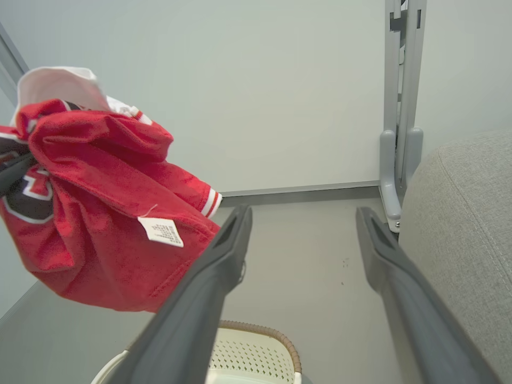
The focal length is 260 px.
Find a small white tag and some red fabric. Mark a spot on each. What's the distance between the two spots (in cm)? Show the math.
Small white tag: pixel (159, 227), depth ~ 20.0 cm
Red fabric: pixel (88, 252), depth ~ 19.3 cm
Difference in the image plane ~ 5.5 cm
Depth difference = 20.0 - 19.3 = 0.7 cm
Straight-line distance = sqrt(difference in the image plane**2 + depth difference**2) = sqrt(5.5**2 + 0.7**2) = 5.5 cm
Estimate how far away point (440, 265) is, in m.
0.308
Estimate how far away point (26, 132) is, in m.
0.154
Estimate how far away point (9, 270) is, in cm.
62.8
